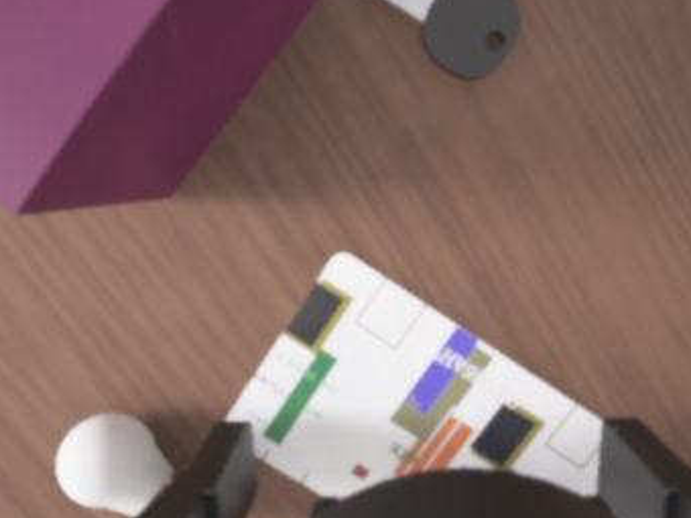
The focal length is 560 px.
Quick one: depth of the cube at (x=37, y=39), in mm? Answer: Its depth is about 70 mm.
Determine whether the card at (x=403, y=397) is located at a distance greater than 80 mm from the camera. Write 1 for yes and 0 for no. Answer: 1
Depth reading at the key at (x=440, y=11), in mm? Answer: Roughly 115 mm.
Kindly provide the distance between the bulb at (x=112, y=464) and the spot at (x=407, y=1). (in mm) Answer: About 114 mm apart.
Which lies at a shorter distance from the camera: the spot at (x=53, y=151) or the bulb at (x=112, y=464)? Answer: The spot at (x=53, y=151) is in front.
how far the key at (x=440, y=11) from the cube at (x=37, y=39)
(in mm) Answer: Straight line: 76 mm.
